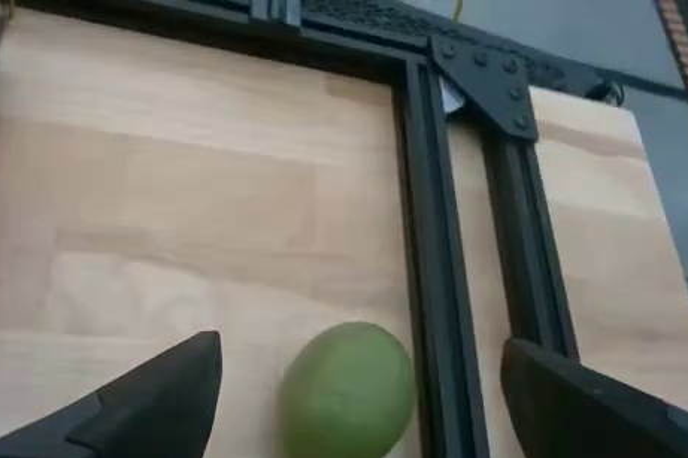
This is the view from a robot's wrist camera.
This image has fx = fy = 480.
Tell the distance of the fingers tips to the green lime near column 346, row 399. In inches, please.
Measured from the fingertips, the green lime near column 346, row 399 is 2.3 inches away.
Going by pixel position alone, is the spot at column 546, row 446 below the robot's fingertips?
Yes.
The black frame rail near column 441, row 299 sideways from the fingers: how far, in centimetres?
Relative to the jaws, the side-to-side position of the black frame rail near column 441, row 299 is 4.2 centimetres to the right.
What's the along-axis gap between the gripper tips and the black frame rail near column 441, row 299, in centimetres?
The approach-axis offset between the TCP and the black frame rail near column 441, row 299 is 10.1 centimetres.
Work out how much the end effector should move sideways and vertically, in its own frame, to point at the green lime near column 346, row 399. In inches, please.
The alignment correction needed for the green lime near column 346, row 399 in the gripper's own frame is 0.1 inches to the left and 1.6 inches down.
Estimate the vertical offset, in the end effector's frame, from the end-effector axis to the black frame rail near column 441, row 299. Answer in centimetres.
The gripper's vertical error to the black frame rail near column 441, row 299, expressed in its own frame, is 3.2 centimetres down.
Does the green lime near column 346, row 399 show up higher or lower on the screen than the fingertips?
The green lime near column 346, row 399 is lower in the photo.
